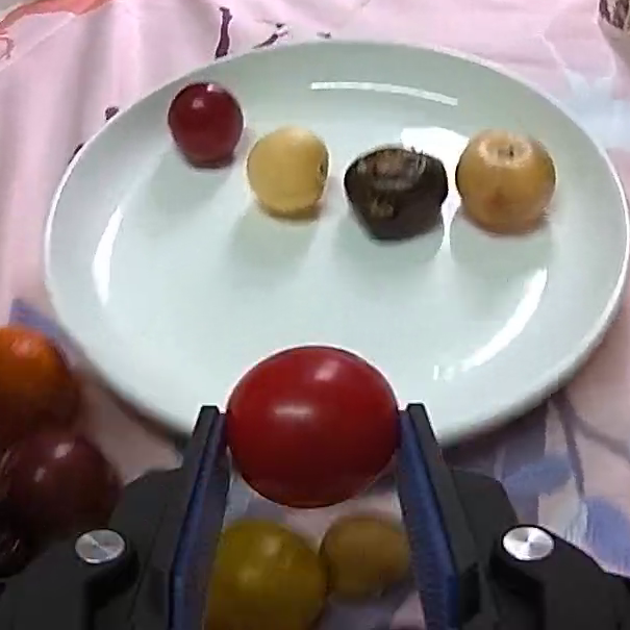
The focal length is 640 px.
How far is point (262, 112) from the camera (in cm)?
34.7
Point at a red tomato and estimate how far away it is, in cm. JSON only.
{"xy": [316, 426], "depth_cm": 11.1}
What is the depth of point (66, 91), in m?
0.41
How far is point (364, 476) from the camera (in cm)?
11.4
